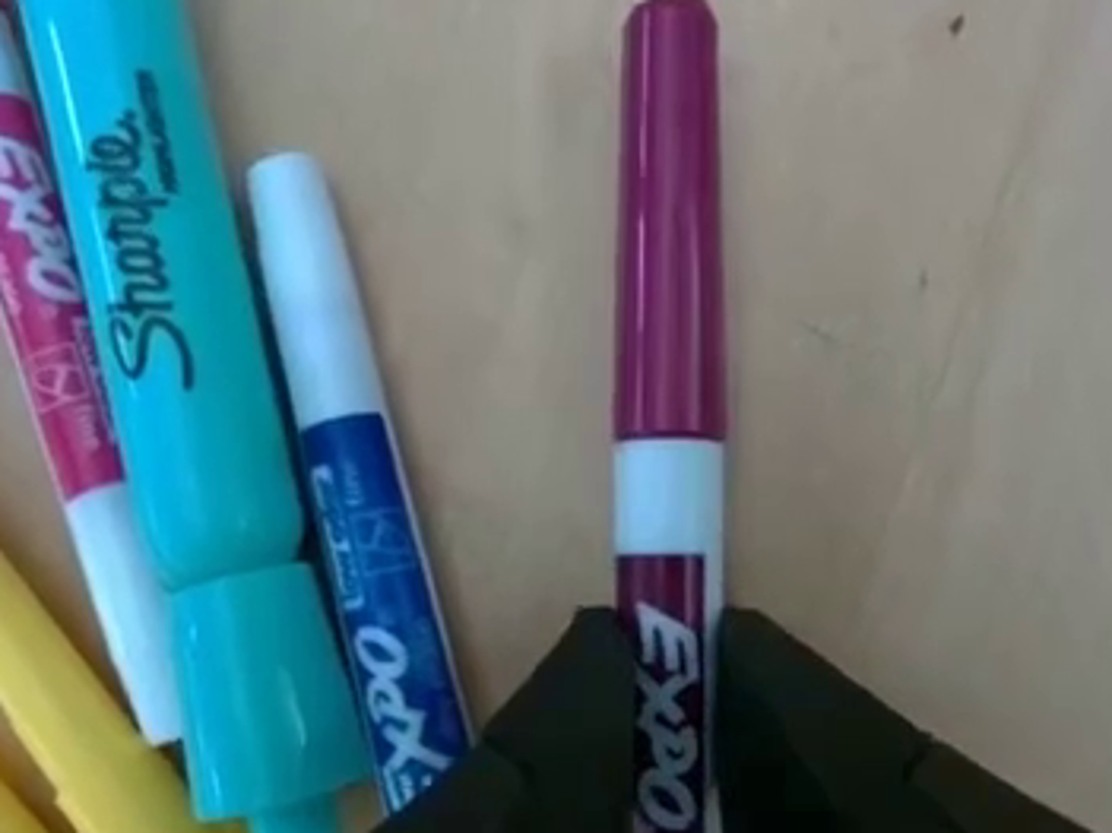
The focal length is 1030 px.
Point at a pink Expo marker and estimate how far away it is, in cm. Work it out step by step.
Pixel: (670, 194)
Endpoints: (616, 516), (720, 516)
Apparent size = 720 - 616 = 104 px
Physical size: about 1.0 cm
Distance = focal length * physical size / apparent size = 1030 * 1.0 / 104 = 9.9 cm
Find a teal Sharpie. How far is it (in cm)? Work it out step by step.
Pixel: (274, 739)
Endpoints: (108, 385), (263, 351)
Apparent size = sqrt((263 - 108)^2 + (385 - 351)^2) = 159 px
Physical size: about 1.6 cm
Distance = focal length * physical size / apparent size = 1030 * 1.6 / 159 = 10.4 cm
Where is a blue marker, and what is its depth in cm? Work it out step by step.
Pixel: (388, 609)
Endpoints: (308, 489), (400, 467)
Apparent size = sqrt((400 - 308)^2 + (489 - 467)^2) = 95 px
Physical size: about 1.0 cm
Distance = focal length * physical size / apparent size = 1030 * 1.0 / 95 = 10.8 cm
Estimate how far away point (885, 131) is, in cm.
11.1
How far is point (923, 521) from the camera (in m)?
0.110
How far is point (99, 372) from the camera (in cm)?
11.2
